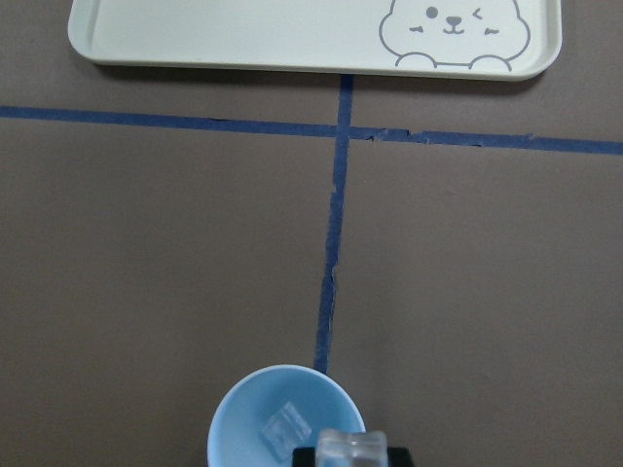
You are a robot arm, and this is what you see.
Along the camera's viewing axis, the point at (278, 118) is 34.1 cm out.
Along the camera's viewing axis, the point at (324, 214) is 32.3 cm out.
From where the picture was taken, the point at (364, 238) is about 31.7 cm away.
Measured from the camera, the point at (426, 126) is 33.1 cm away.
